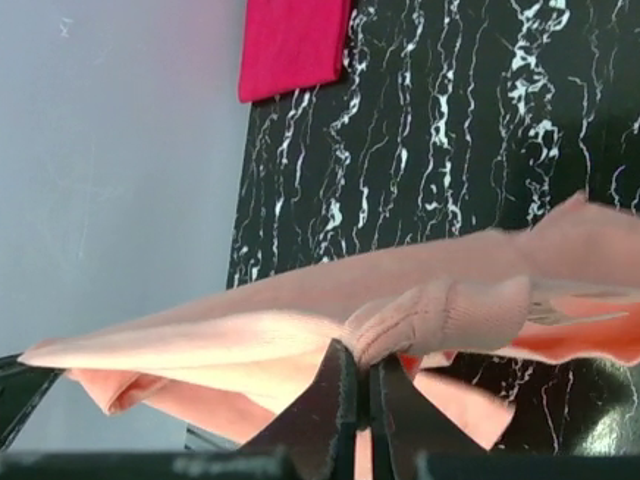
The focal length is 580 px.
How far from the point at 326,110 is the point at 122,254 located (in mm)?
372

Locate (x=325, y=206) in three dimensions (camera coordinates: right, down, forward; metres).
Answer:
(0.008, -0.046, 0.797)

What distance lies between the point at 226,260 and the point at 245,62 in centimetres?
32.7

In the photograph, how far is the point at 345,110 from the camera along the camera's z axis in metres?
0.791

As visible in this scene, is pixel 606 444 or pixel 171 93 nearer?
pixel 606 444

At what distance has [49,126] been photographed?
815 millimetres

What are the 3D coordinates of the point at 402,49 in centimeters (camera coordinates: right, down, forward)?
(10.5, -23.9, 72.7)

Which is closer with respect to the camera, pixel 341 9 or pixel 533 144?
pixel 533 144

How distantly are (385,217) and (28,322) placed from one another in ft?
1.660

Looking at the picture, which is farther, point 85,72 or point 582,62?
point 85,72

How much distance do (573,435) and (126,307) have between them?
0.662 meters

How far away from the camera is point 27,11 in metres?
0.794

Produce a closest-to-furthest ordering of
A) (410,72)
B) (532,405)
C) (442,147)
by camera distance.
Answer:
1. (532,405)
2. (442,147)
3. (410,72)

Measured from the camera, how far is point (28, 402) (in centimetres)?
38.0

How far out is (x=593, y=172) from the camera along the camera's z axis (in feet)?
1.704

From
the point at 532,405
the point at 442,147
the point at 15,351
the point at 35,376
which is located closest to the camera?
the point at 35,376

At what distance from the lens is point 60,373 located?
0.381 m

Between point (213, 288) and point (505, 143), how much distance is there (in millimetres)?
574

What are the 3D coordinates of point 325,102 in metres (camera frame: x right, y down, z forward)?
(0.009, -0.194, 0.826)

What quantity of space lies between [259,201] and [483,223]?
41.4cm

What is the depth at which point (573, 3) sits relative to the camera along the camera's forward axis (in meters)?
0.560

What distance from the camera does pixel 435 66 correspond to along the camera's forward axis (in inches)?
26.90

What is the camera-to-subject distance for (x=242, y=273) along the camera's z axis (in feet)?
3.025
